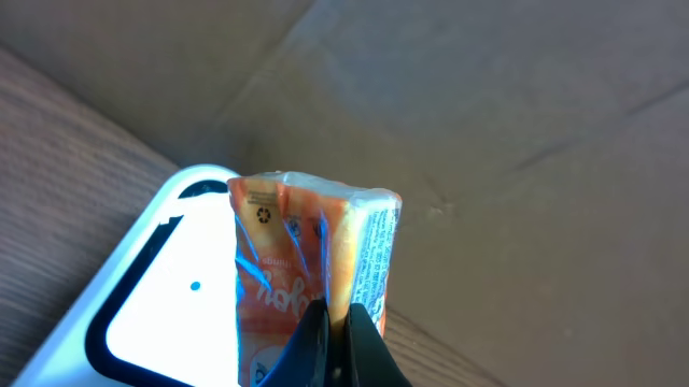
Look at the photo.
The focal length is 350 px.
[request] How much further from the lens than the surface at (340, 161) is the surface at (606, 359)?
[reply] 9.7cm.
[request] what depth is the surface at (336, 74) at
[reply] Depth: 18.6cm.
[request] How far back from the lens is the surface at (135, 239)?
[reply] I'd say 13.5cm.
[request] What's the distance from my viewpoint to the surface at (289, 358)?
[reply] Maybe 6.3cm.
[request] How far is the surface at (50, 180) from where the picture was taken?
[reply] Estimated at 19.1cm.
